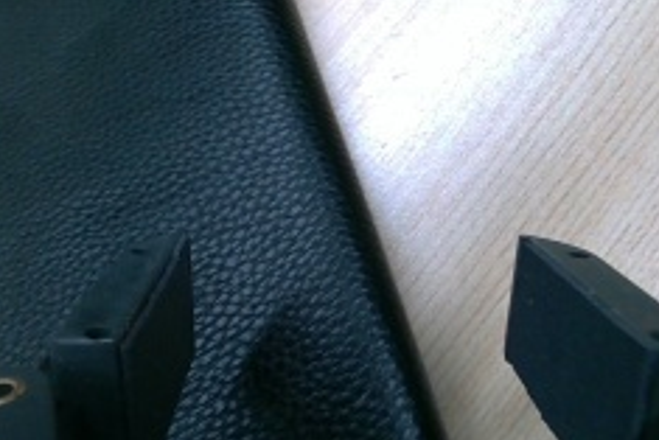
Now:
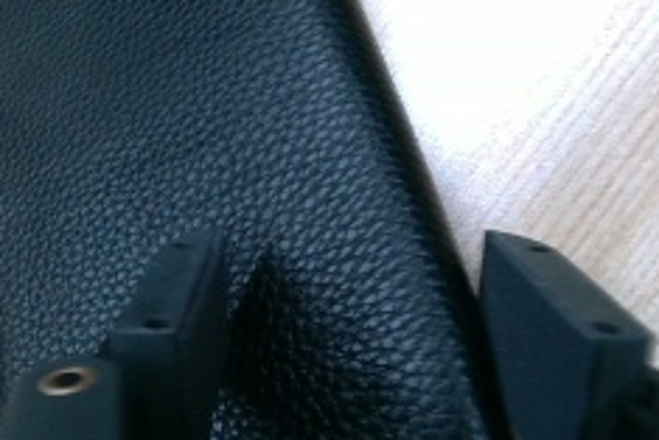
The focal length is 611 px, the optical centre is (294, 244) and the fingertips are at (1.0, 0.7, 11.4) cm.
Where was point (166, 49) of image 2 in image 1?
[143, 106]
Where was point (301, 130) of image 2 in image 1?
[264, 188]
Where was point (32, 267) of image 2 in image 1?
[14, 304]
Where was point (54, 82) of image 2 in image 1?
[37, 131]
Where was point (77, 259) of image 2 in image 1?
[56, 298]
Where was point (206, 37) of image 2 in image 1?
[179, 99]
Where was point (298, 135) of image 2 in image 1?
[261, 193]
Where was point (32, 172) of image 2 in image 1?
[15, 215]
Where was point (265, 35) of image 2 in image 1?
[233, 100]
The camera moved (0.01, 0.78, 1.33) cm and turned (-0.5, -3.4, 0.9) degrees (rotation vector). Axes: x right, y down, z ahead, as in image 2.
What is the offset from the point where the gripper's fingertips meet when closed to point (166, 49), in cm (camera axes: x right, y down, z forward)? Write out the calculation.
In image 1: (143, 106)
Lens distortion: small
Corrected for the turn = (143, 106) rotated by (0.5, 3.4, -0.9) degrees = (179, 104)
Shift in y = 104 - 49 = 55 px
Pixels from centre = 104 - 244 = -140 px
Depth = (focal length * move down - pixels from centre * move ahead) / shift = (611 * 0.78 - (-140) * 1.33) / 55 = (476.58 - (-186.2)) / 55 = 662.78 / 55 = 12.1 cm
Right of the camera = (x - centre x) * depth / focal length = (166 - 294) * 12.1 / 611 = -2.5 cm
Down from the camera = (y - centre y) * depth / focal length = (49 - 244) * 12.1 / 611 = -3.9 cm
Offset = (right, down, depth) - fingertips = (-2.5, -3.9, 12.1) - (1.0, 0.7, 11.4) = (-3.5, -4.6, 0.7) cm
Between the fingers? no
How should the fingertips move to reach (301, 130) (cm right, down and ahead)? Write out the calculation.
In image 1: (264, 188)
Lens distortion: small
Corrected for the turn = (264, 188) rotated by (0.5, 3.4, -0.9) degrees = (299, 183)
Shift in y = 183 - 130 = 53 px
Pixels from centre = 183 - 244 = -61 px
Depth = (focal length * move down - pixels from centre * move ahead) / shift = (611 * 0.78 - (-61) * 1.33) / 53 = (476.58 - (-81.13)) / 53 = 557.71 / 53 = 10.5 cm
Right of the camera = (x - centre x) * depth / focal length = (301 - 294) * 10.5 / 611 = 0.1 cm
Down from the camera = (y - centre y) * depth / focal length = (130 - 244) * 10.5 / 611 = -2.0 cm
Offset = (right, down, depth) - fingertips = (0.1, -2.0, 10.5) - (1.0, 0.7, 11.4) = (-0.9, -2.7, -0.9) cm
Between the fingers? no
